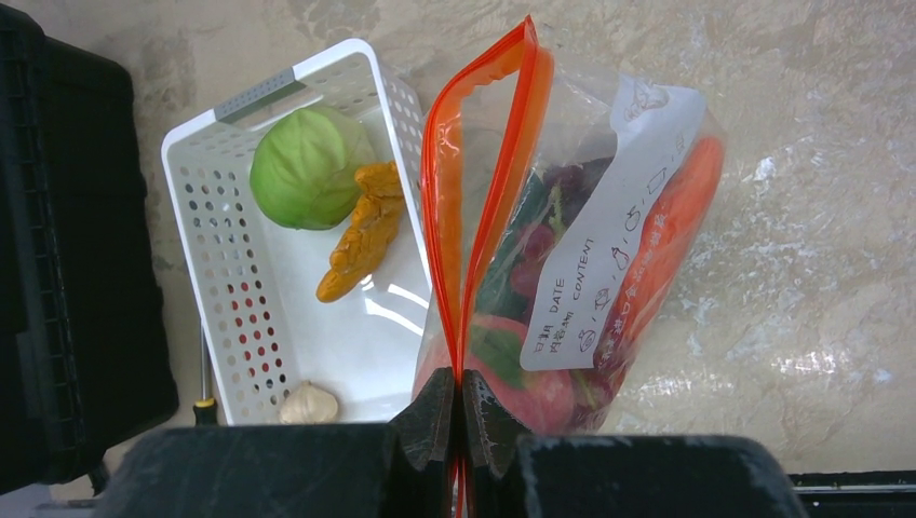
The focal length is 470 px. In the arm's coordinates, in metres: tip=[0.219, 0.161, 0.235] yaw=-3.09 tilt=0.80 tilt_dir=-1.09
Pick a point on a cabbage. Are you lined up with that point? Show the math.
Cabbage: at (313, 150)
Going straight down, the gripper lands at: (577, 305)
Offset right in the image: about -0.166 m
Offset up in the image: about 0.114 m
Image right, in the arm's axes = (cos(yaw), sin(yaw)) = (cos(-3.09), sin(-3.09)) = (-0.999, -0.052)
Image up, in the arm's axes = (-sin(yaw), cos(yaw)) = (0.052, -0.999)
Move = offset right * image right + offset up * image up = -0.166 * (-0.999, -0.052) + 0.114 * (0.052, -0.999) = (0.172, -0.105) m
Target = tip + move = (0.219, 0.161) + (0.172, -0.105) = (0.391, 0.056) m
Length of the move = sqrt(0.172^2 + (-0.105)^2) = 0.202 m
Lined up (within 0.02 m)? 0.202 >= 0.02, so no
